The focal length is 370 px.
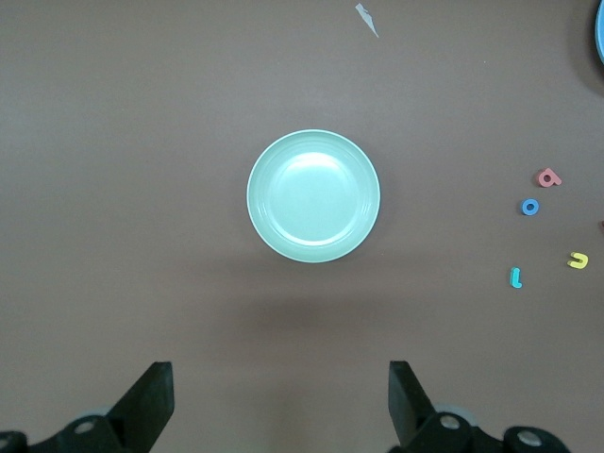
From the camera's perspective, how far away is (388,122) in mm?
546

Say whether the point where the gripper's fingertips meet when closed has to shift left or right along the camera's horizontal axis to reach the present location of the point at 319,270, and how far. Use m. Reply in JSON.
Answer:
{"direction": "right", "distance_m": 0.033}

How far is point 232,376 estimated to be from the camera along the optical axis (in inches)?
24.26

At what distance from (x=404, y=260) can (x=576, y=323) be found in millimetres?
299

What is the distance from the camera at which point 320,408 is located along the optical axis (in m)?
0.620

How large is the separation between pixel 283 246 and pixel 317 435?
0.341 metres

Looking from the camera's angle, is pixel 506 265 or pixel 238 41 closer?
pixel 238 41

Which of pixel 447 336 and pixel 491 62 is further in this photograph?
pixel 447 336

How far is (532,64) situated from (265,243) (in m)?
0.475

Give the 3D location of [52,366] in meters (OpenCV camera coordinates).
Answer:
(-0.435, 0.234, 0.624)

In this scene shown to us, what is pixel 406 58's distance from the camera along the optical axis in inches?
20.91

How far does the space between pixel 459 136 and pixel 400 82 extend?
0.119 meters

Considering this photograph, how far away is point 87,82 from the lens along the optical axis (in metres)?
0.550

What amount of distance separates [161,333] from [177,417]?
0.156m

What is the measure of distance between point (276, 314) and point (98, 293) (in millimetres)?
298

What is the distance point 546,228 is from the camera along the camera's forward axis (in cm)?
56.3

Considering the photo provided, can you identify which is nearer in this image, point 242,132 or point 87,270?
point 242,132

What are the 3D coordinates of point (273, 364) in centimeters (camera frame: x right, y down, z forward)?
(-5.3, 22.4, 61.1)

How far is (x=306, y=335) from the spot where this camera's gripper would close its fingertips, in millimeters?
450

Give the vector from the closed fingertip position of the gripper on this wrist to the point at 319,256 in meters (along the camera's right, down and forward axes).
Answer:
(0.032, -0.023, 0.395)

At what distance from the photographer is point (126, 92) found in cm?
55.0

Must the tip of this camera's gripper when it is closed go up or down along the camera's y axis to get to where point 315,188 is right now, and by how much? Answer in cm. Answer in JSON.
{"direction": "up", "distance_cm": 12.7}

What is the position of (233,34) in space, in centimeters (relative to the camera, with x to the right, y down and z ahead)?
(-10.5, -28.8, 53.3)

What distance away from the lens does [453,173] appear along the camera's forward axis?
0.555 m

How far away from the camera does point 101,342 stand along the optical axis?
24.17 inches
